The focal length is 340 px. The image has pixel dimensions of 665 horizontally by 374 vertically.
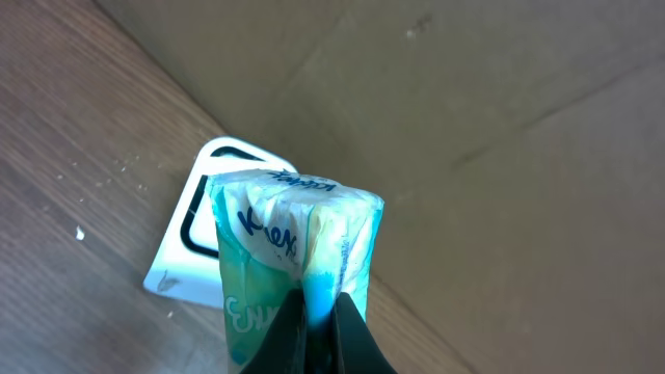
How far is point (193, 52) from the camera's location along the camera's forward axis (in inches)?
13.52

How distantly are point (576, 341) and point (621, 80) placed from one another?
10.08 inches

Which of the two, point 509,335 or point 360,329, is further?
point 509,335

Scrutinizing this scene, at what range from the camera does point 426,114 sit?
0.847 feet

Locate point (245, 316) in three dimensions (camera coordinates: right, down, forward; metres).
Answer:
(-0.027, 0.042, 0.107)

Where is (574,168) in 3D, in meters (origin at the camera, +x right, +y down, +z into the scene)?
(0.166, -0.011, 0.226)

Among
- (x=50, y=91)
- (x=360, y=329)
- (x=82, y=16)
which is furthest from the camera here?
(x=82, y=16)

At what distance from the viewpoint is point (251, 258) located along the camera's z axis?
10.1 cm

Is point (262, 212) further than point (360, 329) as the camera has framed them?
Yes

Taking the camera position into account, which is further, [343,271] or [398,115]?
[398,115]

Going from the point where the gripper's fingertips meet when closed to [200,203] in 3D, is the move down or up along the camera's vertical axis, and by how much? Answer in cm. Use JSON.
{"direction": "up", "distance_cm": 2.2}

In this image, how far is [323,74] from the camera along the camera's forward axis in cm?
28.3

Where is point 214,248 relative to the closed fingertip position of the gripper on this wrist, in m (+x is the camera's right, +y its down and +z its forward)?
(-0.083, 0.011, 0.149)

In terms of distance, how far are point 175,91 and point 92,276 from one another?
20.1 cm

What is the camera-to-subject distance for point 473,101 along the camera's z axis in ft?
0.769

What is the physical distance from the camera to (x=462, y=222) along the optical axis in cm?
30.0

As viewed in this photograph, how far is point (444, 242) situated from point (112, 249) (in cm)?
29.1

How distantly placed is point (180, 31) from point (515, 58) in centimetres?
30.6

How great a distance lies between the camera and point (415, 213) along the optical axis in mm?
321

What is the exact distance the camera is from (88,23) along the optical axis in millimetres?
340

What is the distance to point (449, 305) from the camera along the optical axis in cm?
37.4

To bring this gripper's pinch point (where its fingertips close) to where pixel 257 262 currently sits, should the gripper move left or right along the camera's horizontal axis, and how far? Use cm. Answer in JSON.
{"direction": "left", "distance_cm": 2.1}

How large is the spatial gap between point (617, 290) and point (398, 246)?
183mm

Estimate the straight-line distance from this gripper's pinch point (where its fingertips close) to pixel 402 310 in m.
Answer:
0.329

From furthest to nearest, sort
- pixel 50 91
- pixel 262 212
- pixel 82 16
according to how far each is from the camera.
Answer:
pixel 82 16 → pixel 50 91 → pixel 262 212

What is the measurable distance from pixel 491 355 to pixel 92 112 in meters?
0.493

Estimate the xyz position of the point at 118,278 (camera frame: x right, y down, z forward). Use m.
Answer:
(-0.165, 0.073, 0.262)
